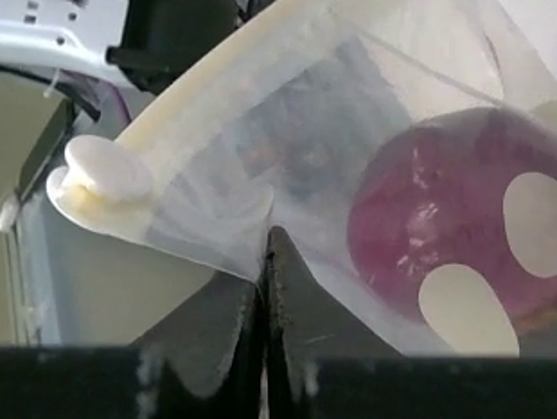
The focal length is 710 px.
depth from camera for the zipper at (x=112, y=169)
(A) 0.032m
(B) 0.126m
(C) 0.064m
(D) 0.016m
B
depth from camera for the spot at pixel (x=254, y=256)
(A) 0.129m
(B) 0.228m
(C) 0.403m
A
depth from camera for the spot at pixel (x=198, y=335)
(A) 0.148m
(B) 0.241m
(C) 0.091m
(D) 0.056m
C
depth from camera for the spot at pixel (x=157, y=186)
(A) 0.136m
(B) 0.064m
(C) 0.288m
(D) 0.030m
A
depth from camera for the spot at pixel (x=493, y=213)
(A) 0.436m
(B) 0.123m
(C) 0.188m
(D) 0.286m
C
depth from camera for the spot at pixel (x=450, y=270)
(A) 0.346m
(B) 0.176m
B
